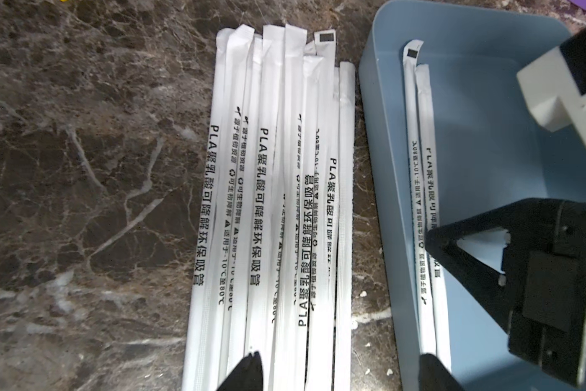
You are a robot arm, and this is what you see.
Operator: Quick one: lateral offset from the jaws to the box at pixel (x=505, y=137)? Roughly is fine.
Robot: 149 mm right
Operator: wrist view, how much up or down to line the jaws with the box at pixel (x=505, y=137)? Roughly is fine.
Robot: 28 mm up
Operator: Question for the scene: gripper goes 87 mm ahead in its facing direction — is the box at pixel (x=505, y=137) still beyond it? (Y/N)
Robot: Y
